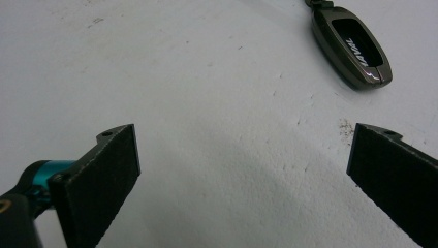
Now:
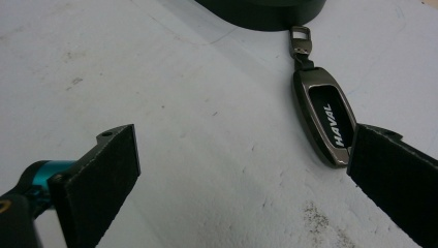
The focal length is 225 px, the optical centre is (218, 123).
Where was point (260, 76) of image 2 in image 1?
[280, 20]
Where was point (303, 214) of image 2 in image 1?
[338, 130]
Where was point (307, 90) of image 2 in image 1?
[330, 22]
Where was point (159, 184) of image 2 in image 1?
[190, 104]
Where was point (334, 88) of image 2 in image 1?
[355, 21]
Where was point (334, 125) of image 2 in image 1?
[358, 54]
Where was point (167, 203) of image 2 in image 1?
[200, 120]
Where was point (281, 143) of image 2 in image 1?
[308, 71]
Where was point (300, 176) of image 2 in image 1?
[330, 98]
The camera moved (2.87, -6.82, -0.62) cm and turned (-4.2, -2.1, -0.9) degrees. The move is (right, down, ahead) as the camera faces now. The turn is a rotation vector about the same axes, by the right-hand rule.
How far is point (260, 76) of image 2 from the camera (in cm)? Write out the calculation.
Same point in image 1: (280, 20)
Lens distortion: small
Without the rotation = (280, 20) rotated by (4.2, 2.1, 0.9) degrees = (293, -1)
Shift in y = -1 − 76 = -77 px
Pixels from centre = -1 − 123 = -124 px
Depth = (focal length × move down − pixels from centre × move ahead) / shift = (225 × (-6.82) − (-124) × (-0.62)) / (-77) = (-1534.5 − 76.88) / (-77) = -1611.38 / (-77) = 20.9 cm
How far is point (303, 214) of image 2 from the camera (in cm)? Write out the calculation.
Same point in image 1: (338, 130)
Lens distortion: small
Without the rotation = (338, 130) rotated by (4.2, 2.1, 0.9) degrees = (349, 115)
Shift in y = 115 − 214 = -99 px
Pixels from centre = 115 − 123 = -8 px
Depth = (focal length × move down − pixels from centre × move ahead) / shift = (225 × (-6.82) − (-8) × (-0.62)) / (-99) = (-1534.5 − 4.96) / (-99) = -1539.46 / (-99) = 15.6 cm
